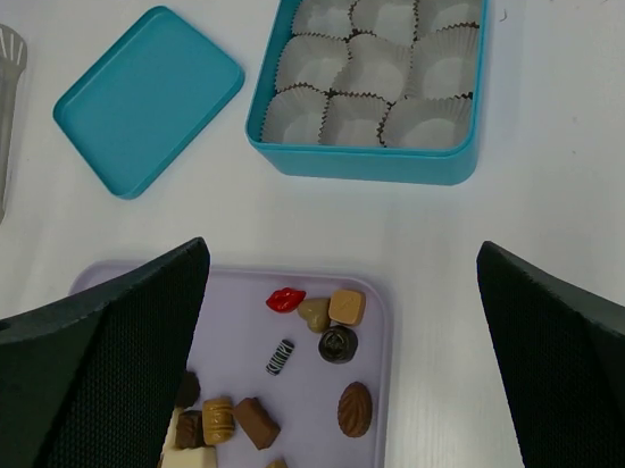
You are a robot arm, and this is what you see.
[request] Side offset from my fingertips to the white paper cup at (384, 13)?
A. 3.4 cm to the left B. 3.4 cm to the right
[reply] B
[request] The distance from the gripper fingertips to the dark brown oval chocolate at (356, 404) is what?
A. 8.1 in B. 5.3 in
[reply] A
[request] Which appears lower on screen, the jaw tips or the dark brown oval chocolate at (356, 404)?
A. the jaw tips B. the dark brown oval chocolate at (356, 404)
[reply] B
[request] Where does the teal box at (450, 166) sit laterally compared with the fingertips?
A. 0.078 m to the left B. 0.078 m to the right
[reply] B
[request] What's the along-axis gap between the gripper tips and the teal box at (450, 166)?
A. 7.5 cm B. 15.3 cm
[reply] B
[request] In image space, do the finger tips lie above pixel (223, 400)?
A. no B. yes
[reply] B
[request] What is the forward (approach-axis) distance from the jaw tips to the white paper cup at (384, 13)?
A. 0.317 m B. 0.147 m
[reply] A
